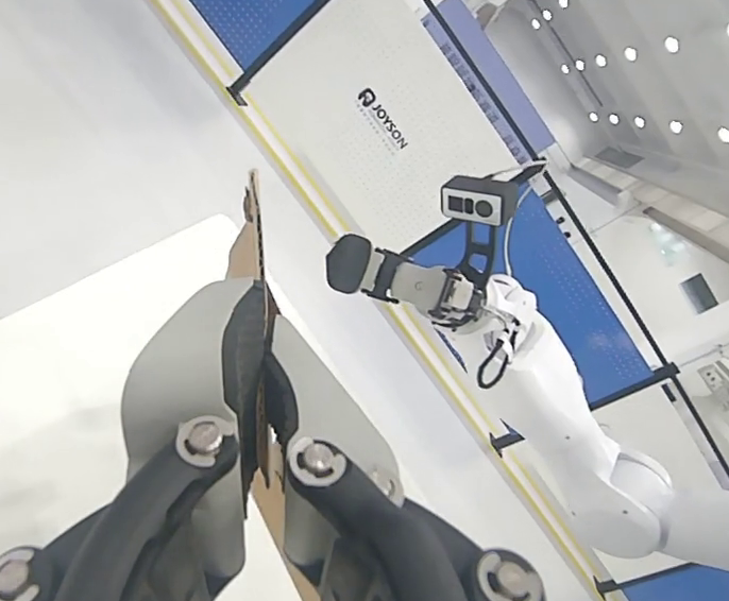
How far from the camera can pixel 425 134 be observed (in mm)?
3010

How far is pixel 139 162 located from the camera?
177.6cm

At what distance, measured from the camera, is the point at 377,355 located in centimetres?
277.1

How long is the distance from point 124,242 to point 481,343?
4.140 ft

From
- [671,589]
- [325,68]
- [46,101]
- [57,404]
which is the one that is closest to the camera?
[57,404]

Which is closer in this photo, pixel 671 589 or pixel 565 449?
pixel 565 449

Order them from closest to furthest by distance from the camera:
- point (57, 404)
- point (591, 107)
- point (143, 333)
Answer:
point (57, 404) < point (143, 333) < point (591, 107)

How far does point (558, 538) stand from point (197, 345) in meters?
4.07

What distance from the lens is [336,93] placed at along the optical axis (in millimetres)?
3014

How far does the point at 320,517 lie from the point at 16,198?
145.2cm

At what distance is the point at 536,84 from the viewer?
6.86 meters

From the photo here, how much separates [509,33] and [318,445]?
760.9 centimetres

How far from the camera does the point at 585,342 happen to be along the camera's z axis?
10.559 ft

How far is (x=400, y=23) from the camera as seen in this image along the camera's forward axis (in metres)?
2.83

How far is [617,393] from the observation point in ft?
10.84

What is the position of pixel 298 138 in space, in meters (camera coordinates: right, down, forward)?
(-0.405, -0.990, 3.135)

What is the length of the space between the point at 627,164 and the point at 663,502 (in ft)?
23.67

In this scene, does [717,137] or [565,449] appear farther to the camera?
[717,137]

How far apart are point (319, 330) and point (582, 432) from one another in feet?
5.94

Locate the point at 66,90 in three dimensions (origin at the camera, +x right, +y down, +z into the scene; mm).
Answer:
(-1018, -734, 1619)

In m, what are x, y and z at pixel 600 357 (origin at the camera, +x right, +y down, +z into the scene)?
(1.372, 0.338, 3.234)

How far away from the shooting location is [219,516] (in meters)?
0.08

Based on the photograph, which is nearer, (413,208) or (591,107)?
(413,208)
